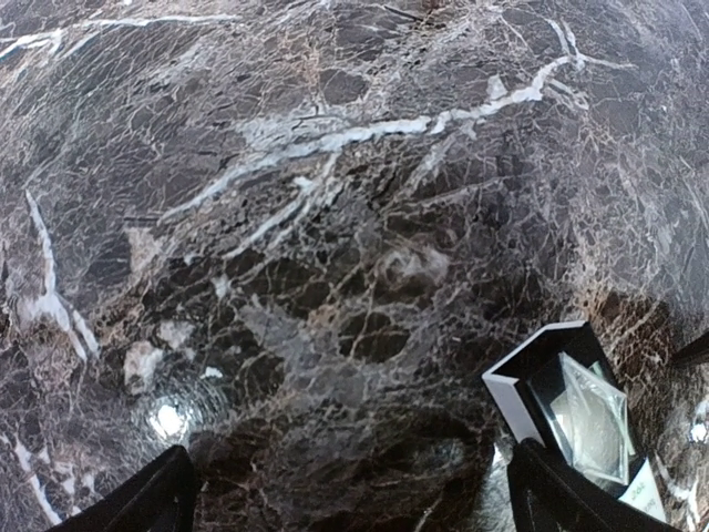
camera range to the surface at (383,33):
5.0 in
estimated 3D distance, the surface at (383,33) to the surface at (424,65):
0.8 in
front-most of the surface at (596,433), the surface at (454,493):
the surface at (596,433)
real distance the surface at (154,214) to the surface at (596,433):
5.7 in
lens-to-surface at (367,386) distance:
4.1 in
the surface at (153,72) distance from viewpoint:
4.7 in
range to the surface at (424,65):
5.0 in
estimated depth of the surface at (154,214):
4.3 in
